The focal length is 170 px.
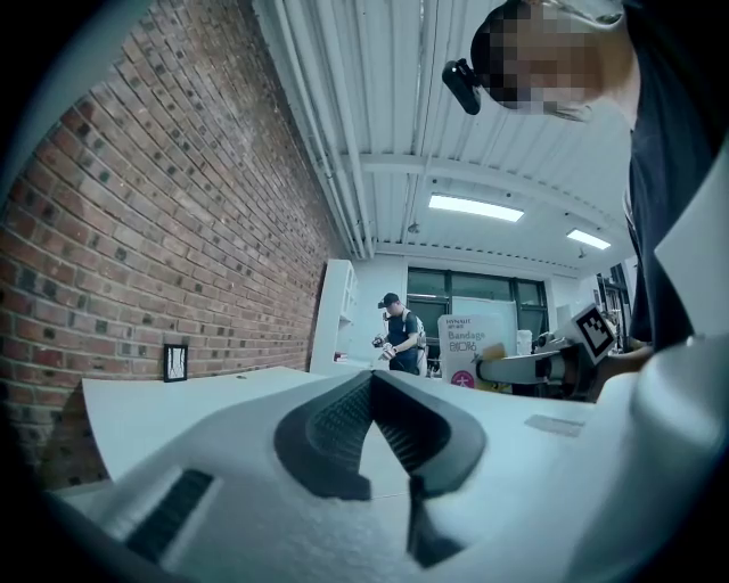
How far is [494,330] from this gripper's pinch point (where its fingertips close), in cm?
17.4

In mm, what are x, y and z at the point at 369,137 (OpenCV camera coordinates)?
(-8, -1583, 1454)

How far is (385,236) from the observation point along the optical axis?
3221mm

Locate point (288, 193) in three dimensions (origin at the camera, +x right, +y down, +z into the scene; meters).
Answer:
(-0.634, -0.741, 1.162)

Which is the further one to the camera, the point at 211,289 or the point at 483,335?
the point at 211,289

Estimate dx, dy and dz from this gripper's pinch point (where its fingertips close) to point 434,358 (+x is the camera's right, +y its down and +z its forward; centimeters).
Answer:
(124.2, 131.5, 298.2)

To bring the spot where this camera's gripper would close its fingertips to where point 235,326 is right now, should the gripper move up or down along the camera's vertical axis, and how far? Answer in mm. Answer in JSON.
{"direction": "down", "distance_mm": 160}

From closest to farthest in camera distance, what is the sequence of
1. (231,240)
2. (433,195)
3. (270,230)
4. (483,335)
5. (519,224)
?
1. (483,335)
2. (231,240)
3. (270,230)
4. (433,195)
5. (519,224)

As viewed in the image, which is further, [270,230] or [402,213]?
[402,213]

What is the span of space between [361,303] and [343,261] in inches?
47.47

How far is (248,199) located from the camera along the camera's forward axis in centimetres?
79.6

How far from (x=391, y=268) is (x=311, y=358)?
2203 millimetres

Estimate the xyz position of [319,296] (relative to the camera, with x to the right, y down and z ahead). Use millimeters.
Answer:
(-608, 103, 2004)

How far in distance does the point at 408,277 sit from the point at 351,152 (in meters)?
2.650

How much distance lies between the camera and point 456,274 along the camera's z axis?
138.36 inches

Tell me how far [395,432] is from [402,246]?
11.323 ft

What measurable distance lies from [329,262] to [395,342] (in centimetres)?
119.9

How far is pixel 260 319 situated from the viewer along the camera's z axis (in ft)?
3.326

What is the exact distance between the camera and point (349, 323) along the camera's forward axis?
246.6 centimetres

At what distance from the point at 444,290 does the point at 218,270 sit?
357.8 centimetres

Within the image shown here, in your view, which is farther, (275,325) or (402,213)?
(402,213)

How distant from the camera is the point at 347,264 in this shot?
2003mm

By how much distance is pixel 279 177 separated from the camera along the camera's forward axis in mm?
1016

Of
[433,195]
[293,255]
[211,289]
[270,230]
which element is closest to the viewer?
[211,289]

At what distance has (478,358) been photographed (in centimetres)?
18.8

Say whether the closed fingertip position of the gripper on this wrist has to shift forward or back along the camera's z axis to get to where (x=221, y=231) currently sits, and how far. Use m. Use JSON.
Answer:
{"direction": "forward", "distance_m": 0.550}

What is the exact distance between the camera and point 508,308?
3209mm
